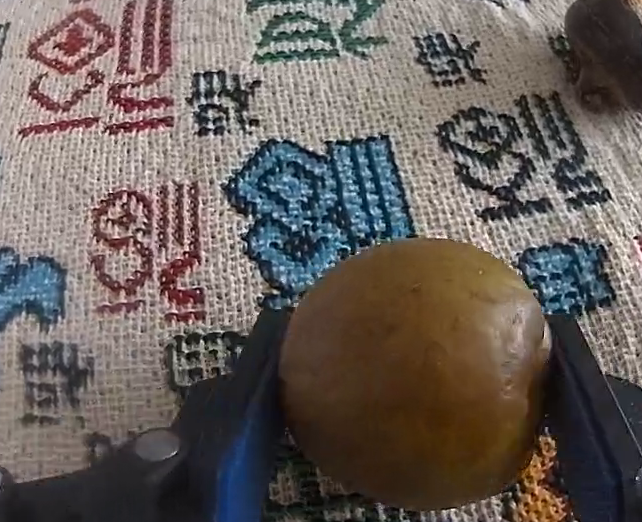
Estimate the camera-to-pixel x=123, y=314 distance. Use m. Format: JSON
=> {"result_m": 0.138}
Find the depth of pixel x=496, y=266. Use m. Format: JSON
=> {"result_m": 0.101}
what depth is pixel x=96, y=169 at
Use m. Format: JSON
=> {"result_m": 0.157}
